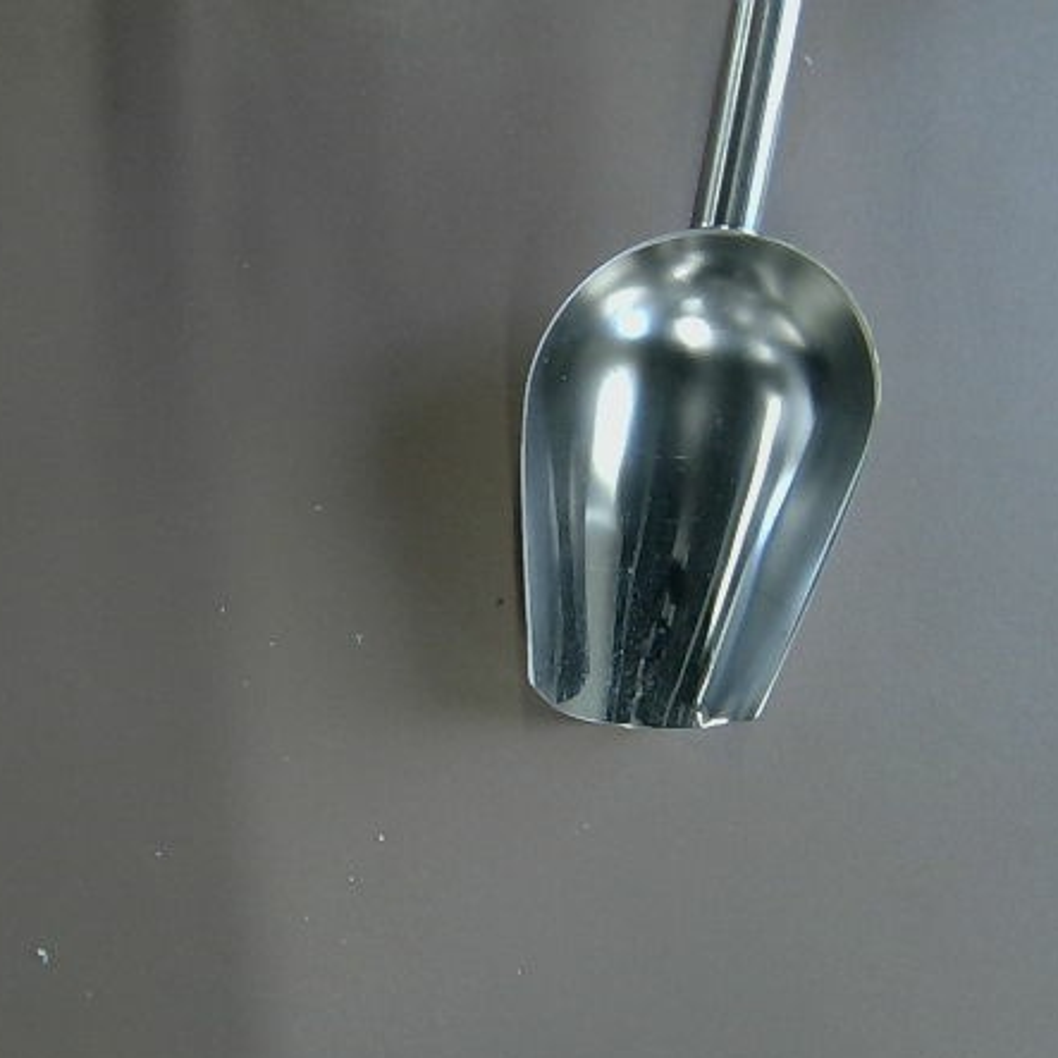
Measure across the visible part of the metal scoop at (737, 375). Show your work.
Real span ≈ 9.2 cm
Opposite edges: (556, 315), (871, 420)
Span in pixels = √((871 − 556)² + (420 − 315)²) = 332 px
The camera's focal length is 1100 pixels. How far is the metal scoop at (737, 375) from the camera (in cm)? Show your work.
Depth = focal length × real span / span in pixels = 1100 × 9.2 / 332 = 30.5 cm
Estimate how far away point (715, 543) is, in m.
0.323
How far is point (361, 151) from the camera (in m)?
0.339
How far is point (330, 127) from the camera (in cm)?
33.8
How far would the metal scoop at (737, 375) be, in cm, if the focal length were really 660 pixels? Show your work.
Depth = focal length × real span / span in pixels = 660 × 9.2 / 332 = 18.3 cm
